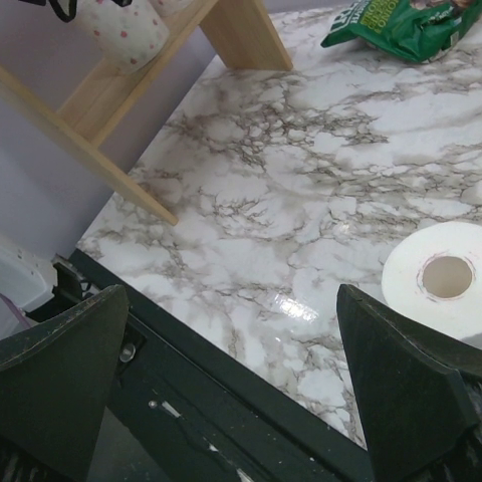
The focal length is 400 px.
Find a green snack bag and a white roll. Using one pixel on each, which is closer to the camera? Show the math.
Green snack bag: pixel (416, 30), depth ~ 60.1 cm
White roll: pixel (456, 278), depth ~ 33.4 cm
Depths: 33.4 < 60.1
Answer: white roll
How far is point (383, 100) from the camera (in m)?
0.619
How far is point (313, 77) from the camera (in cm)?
73.4
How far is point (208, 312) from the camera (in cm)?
58.4
